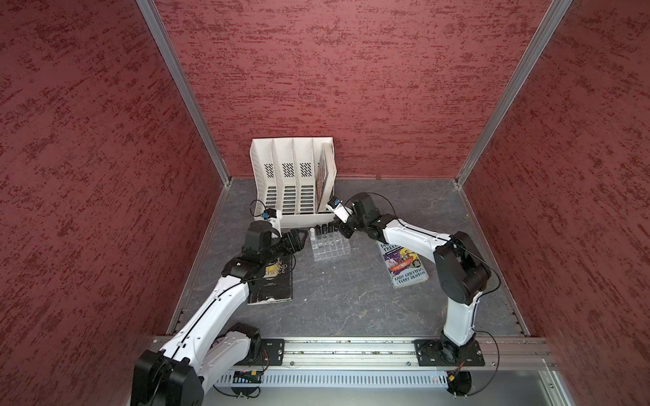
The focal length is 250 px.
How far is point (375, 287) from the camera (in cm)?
89.4
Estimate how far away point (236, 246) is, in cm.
100.1
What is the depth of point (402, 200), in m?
1.159
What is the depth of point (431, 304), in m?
0.859
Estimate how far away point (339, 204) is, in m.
0.805
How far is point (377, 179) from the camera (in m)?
1.268
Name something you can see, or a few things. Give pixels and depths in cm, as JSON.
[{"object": "book standing in file organizer", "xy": [326, 165], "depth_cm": 93.8}, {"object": "aluminium mounting rail", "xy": [310, 354], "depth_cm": 76.2}]
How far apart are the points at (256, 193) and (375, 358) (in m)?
0.750
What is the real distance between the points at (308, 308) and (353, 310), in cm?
15.5
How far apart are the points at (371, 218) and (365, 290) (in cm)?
30.4
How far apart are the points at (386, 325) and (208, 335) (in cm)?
56.9
